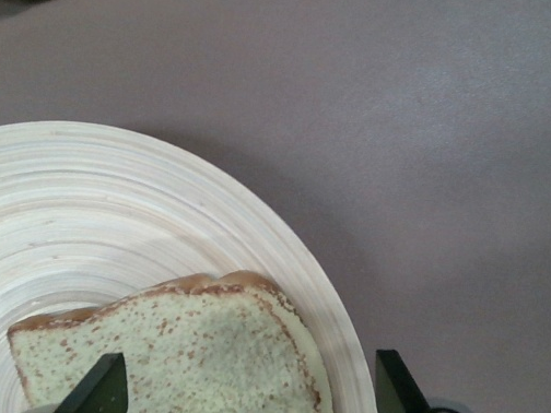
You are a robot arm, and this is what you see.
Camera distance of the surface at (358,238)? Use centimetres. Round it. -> Estimated at 23 cm.
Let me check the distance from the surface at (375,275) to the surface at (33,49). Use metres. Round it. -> About 0.23 m.
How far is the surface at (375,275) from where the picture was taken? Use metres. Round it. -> Estimated at 0.23 m.
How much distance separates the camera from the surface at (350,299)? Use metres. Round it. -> About 0.23 m.
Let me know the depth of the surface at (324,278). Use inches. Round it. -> Estimated at 7 in.
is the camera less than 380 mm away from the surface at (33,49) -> yes
